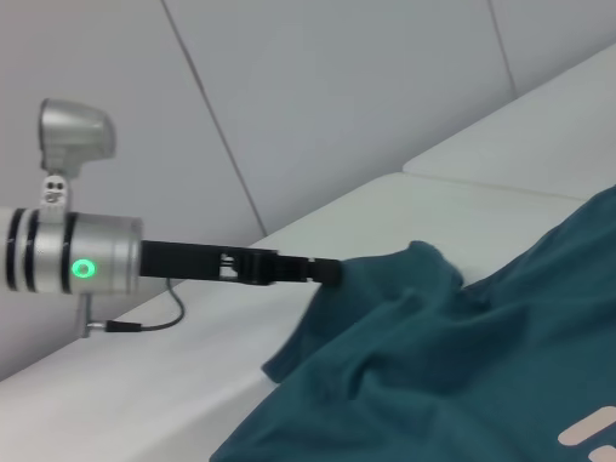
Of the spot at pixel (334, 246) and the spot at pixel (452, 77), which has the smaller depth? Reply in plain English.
The spot at pixel (334, 246) is nearer.
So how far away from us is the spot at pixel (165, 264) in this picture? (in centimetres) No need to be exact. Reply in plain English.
It's 49 cm away.
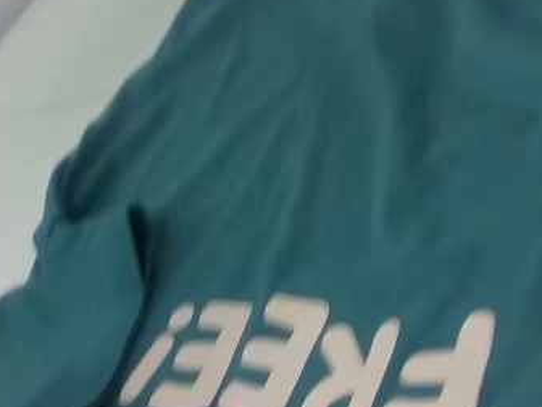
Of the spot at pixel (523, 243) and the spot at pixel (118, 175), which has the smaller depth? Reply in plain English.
The spot at pixel (523, 243) is nearer.
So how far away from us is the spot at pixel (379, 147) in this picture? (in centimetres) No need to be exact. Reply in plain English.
It's 44 cm away.
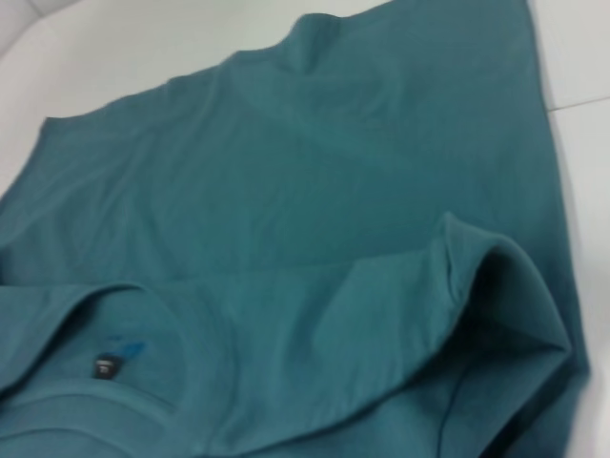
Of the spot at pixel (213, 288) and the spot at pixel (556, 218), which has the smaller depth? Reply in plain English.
The spot at pixel (556, 218) is nearer.
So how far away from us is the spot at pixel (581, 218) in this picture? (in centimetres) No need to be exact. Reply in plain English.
It's 28 cm away.
